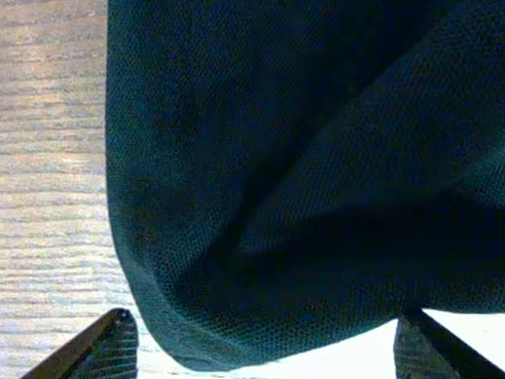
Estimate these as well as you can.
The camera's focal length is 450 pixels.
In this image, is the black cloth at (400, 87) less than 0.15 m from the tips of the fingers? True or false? True
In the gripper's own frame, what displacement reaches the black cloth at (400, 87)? Right 0.032 m, then up 0.046 m, then forward 0.023 m
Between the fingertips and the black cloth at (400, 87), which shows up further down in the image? The fingertips
